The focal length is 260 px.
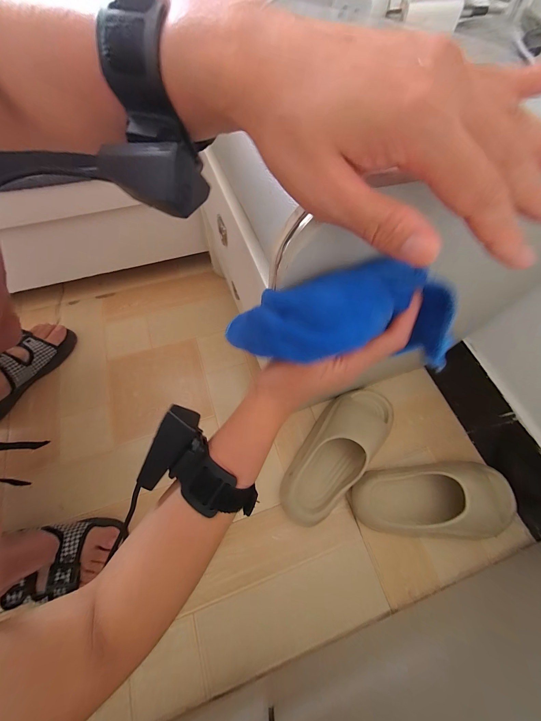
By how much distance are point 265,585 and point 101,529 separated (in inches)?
10.93

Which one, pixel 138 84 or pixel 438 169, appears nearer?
pixel 438 169

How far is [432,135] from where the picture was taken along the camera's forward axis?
98 millimetres

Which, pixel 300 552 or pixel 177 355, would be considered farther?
pixel 177 355

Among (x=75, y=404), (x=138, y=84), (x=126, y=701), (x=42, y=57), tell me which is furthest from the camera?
(x=75, y=404)

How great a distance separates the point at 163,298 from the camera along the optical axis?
67.7 cm

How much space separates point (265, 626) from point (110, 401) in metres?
0.48

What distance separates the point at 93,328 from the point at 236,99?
0.66 metres

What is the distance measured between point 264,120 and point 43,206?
20.78 inches

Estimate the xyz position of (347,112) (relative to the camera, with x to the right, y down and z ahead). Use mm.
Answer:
(30, -97, 102)

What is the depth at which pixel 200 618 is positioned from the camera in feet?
1.32

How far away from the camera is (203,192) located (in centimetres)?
16.3

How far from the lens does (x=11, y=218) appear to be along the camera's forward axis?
1.452ft

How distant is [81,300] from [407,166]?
76.4 cm

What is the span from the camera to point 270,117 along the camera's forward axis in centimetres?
11.5

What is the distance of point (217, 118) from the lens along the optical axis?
0.14 metres

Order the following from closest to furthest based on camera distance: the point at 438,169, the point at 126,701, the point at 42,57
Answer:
the point at 438,169 < the point at 42,57 < the point at 126,701

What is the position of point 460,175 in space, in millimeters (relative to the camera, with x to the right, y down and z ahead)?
(78, -75, 106)

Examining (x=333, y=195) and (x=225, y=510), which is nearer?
(x=333, y=195)

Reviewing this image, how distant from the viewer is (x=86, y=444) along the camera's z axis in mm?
508

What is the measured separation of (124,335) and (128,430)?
0.755 ft

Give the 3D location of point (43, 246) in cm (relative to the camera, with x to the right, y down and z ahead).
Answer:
(-44.0, -22.1, 50.5)

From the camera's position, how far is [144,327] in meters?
0.64
